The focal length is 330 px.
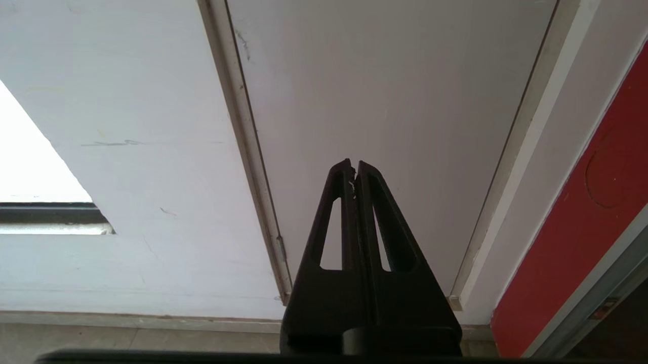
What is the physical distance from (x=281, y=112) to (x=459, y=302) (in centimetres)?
81.5

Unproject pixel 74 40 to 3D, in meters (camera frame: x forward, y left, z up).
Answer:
(0.544, 0.417, 0.241)

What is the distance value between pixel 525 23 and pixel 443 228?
1.577 feet

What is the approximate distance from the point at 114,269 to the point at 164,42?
77.3 centimetres

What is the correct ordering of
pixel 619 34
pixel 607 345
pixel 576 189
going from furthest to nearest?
pixel 607 345
pixel 576 189
pixel 619 34

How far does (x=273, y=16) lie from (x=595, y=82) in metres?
0.535

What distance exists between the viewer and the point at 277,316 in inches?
44.02

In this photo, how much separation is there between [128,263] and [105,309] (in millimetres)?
370

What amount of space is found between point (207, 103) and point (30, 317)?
1.275 m

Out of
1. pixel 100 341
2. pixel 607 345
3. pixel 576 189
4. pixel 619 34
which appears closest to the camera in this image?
pixel 619 34

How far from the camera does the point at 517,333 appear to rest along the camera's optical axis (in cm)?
86.2

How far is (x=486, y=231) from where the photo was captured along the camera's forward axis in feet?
2.709

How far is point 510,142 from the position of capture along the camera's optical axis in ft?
2.159

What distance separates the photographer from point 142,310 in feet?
3.803

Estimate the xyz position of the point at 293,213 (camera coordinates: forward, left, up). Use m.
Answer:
(0.832, 0.080, -0.071)

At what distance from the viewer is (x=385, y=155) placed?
695mm

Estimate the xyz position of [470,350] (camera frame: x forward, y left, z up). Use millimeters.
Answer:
(1087, -483, -551)

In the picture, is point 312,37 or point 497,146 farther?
point 497,146

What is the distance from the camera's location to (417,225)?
0.825 metres

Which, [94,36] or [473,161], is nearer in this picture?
[94,36]

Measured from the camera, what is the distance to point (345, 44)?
554mm

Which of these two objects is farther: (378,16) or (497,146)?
(497,146)

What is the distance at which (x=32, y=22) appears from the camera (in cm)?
53.0
